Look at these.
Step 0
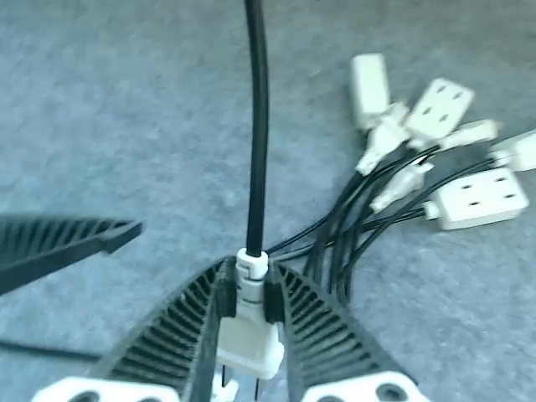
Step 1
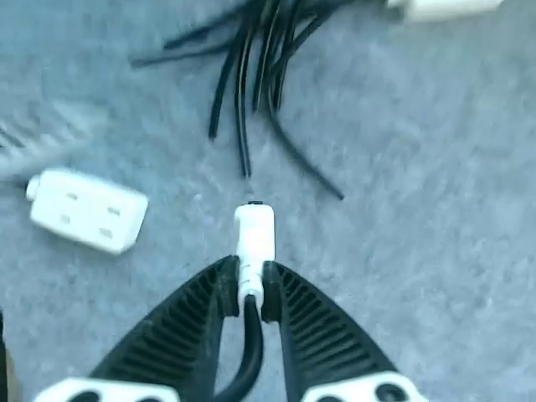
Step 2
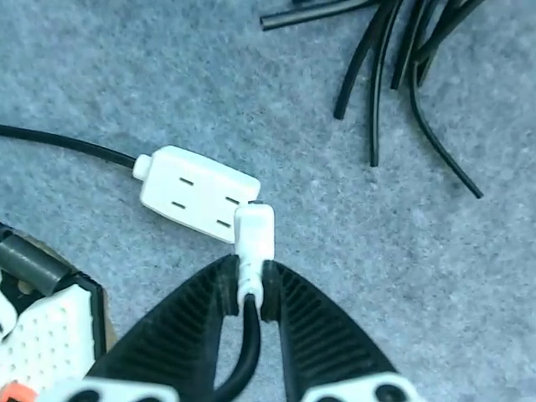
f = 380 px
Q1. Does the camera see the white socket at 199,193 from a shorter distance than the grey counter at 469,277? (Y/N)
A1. Y

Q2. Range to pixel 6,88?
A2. 17.2 cm

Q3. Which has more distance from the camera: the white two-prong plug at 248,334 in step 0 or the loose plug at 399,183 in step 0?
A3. The loose plug

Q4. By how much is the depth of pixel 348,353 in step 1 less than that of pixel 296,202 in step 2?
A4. 9.9 cm

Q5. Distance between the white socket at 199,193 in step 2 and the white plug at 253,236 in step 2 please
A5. 4.6 cm

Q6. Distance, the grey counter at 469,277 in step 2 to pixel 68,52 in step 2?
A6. 22.0 cm

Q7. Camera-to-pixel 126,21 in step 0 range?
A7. 36.2 cm

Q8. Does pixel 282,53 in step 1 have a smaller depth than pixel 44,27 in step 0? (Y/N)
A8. Y

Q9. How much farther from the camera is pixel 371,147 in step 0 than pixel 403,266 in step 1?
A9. 5.0 cm

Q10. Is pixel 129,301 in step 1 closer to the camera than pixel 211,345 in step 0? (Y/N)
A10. N

